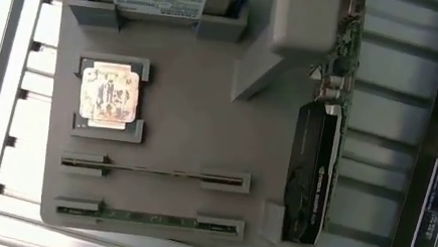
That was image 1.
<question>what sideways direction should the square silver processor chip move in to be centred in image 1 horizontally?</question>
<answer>Right.</answer>
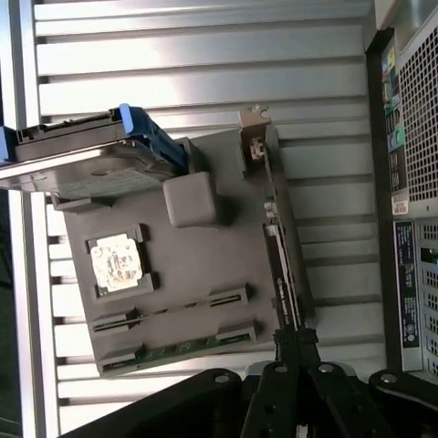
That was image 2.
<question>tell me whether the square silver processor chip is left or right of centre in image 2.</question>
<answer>Left.</answer>
